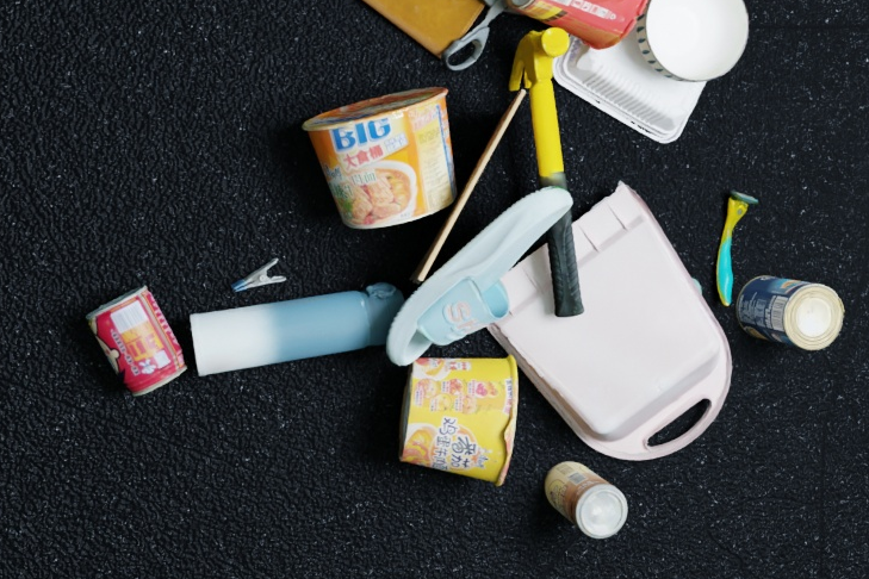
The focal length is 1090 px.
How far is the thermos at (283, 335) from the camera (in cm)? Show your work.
Opposite edges: (192, 342), (401, 306)
Actual span across the line of sight ≈ 22.0 cm
Apparent span = sqrt((401 - 192)^2 + (342 - 306)^2) = 212 px
Distance = focal length * actual span / apparent span = 1090 * 22.0 / 212 = 113.1 cm
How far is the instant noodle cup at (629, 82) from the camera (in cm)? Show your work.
Opposite edges: (570, 42), (691, 115)
Actual span across the line of sight ≈ 15.5 cm
Apparent span = sqrt((691 - 570)^2 + (115 - 42)^2) = 141 px
Distance = focal length * actual span / apparent span = 1090 * 15.5 / 141 = 119.8 cm
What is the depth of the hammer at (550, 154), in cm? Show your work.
Opposite edges: (539, 30), (555, 314)
Actual span across the line of sight ≈ 30.0 cm
Apparent span = sqrt((555 - 539)^2 + (314 - 30)^2) = 284 px
Distance = focal length * actual span / apparent span = 1090 * 30.0 / 284 = 115.1 cm
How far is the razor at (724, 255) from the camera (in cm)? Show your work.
Opposite edges: (746, 194), (719, 300)
Actual span across the line of sight ≈ 12.7 cm
Apparent span = sqrt((746 - 719)^2 + (300 - 194)^2) = 109 px
Distance = focal length * actual span / apparent span = 1090 * 12.7 / 109 = 127.0 cm
